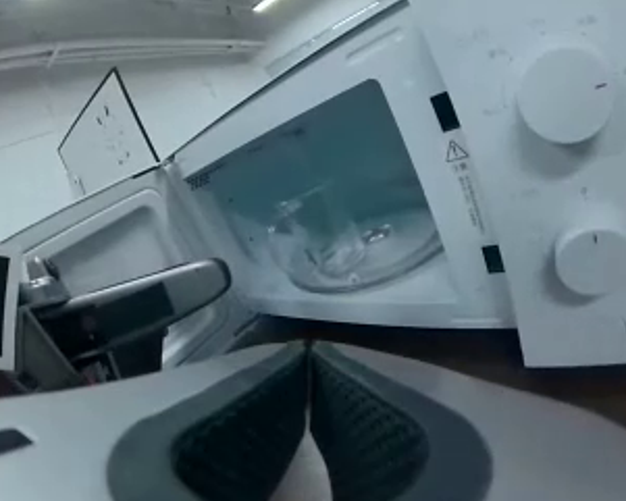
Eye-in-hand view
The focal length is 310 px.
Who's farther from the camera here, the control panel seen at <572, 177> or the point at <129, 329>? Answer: The point at <129, 329>.
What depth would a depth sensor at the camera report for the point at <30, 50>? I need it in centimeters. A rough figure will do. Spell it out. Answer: One hundred ninety-one centimetres.
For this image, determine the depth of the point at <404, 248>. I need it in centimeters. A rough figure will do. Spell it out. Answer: Thirty-four centimetres.
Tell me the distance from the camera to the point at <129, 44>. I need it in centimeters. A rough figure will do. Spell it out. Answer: Two hundred seventy-seven centimetres.
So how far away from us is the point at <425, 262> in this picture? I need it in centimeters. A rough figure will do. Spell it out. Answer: Twenty-nine centimetres.
